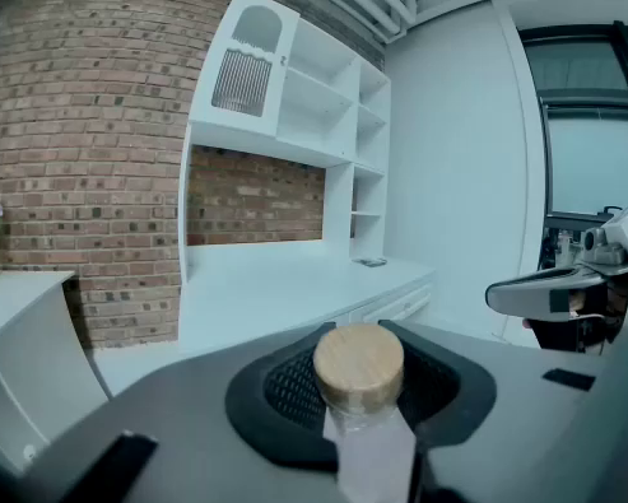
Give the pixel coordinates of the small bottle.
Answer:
(368,450)

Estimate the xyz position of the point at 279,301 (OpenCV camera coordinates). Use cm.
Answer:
(-9.3, 13.2, 51.6)

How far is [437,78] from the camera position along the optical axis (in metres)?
0.78

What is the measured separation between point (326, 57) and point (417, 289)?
125.4 centimetres

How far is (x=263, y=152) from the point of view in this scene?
812 millimetres

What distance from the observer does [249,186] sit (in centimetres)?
92.1

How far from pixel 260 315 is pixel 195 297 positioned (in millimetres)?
209

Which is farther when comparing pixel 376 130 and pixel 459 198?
pixel 376 130

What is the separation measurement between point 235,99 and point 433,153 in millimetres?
1055

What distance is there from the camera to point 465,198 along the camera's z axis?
0.82m

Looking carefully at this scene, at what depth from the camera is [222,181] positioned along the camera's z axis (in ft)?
2.78

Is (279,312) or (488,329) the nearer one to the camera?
(279,312)

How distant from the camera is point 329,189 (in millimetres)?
1029

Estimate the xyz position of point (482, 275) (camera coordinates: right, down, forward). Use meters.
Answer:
(0.899, 0.156, 0.805)

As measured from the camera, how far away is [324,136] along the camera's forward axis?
38.92 inches

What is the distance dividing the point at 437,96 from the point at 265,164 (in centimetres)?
113.6

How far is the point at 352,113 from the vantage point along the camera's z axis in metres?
0.81

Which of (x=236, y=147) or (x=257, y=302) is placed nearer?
(x=257, y=302)
